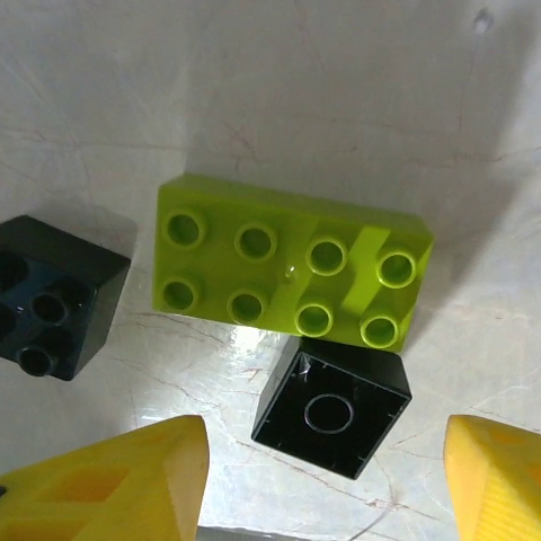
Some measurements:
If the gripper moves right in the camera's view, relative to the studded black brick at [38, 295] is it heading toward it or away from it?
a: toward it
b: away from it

b: away from it

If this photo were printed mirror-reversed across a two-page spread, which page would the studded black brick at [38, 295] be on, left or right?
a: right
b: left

a: right

